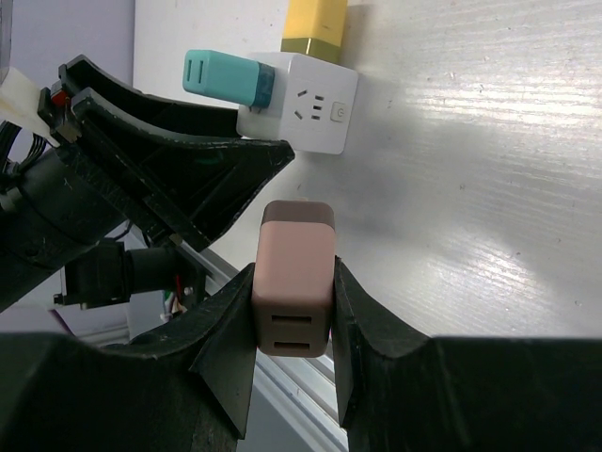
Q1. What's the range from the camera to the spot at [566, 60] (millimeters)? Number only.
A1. 160

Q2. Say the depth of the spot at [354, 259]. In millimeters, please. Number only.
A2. 268

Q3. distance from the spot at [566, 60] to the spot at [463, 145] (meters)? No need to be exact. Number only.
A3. 0.06

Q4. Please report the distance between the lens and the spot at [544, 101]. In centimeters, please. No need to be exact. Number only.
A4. 17

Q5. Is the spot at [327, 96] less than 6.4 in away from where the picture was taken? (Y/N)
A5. N

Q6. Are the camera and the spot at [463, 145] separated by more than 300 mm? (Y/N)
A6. N

